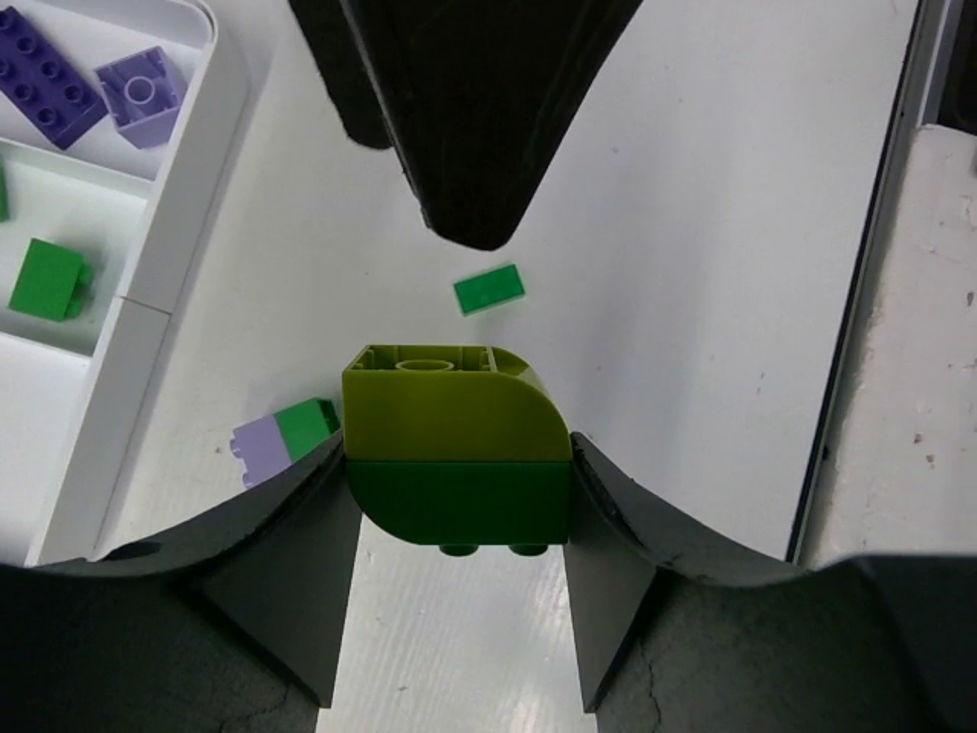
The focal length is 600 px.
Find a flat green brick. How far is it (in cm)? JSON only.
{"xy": [489, 287], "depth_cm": 28.9}
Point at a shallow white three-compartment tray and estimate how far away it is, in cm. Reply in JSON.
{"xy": [171, 258], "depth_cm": 27.1}
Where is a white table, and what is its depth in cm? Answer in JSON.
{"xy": [718, 231], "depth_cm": 30.6}
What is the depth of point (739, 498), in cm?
29.6
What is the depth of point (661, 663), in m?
0.064
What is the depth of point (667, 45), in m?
0.312
